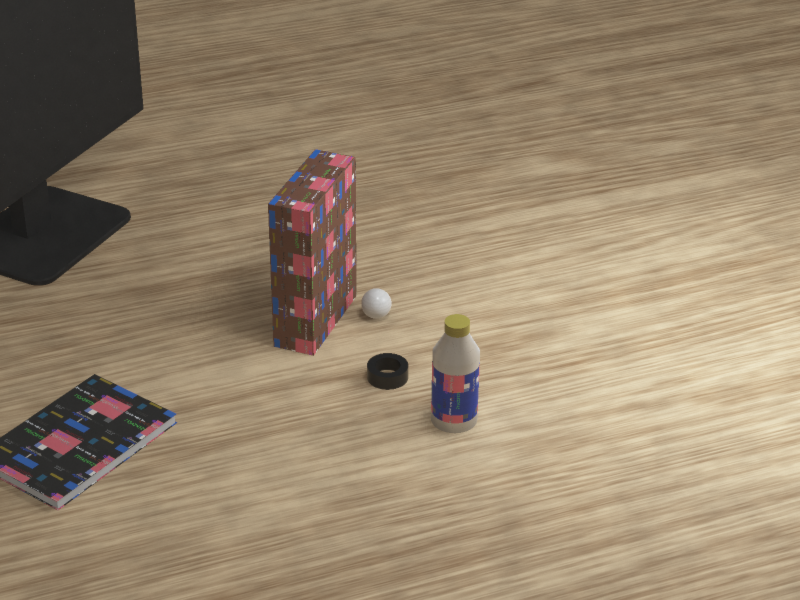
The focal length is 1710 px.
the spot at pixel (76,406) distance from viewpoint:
2.07 metres
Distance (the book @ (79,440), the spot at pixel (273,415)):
0.23 metres
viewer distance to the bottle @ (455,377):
2.01 metres
